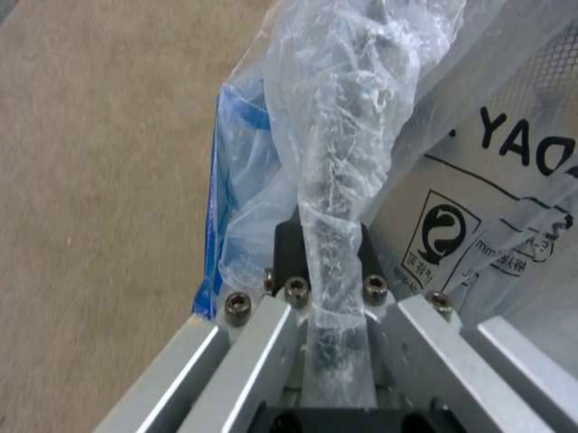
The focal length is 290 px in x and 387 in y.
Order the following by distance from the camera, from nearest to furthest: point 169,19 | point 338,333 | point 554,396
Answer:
point 554,396 < point 338,333 < point 169,19

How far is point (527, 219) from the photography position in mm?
184

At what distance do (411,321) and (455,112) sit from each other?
0.508 feet

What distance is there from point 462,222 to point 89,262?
0.468 meters

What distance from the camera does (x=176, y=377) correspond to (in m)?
0.068

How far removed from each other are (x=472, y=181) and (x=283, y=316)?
17.8 cm

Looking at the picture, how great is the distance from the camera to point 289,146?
143mm

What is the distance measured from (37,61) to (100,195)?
0.830ft

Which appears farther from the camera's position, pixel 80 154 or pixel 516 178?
pixel 80 154

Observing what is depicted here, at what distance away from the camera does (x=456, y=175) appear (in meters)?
0.203

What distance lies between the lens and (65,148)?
1.543 ft

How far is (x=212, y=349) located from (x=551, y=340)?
0.220 meters

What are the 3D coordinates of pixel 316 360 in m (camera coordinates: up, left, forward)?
(-0.034, -0.009, 0.093)

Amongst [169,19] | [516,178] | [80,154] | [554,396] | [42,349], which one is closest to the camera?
[554,396]

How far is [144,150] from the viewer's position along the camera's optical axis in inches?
19.32

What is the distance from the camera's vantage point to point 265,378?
0.073m

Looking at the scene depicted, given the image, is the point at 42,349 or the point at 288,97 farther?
the point at 42,349

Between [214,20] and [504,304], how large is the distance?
651 millimetres

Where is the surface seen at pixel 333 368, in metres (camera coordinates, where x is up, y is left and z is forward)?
(-0.036, -0.015, 0.091)

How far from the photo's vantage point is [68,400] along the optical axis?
36.0cm

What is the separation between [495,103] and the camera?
181 mm

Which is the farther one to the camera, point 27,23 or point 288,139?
point 27,23

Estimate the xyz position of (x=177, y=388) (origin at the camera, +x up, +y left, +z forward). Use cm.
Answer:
(-3.0, 2.6, 6.7)
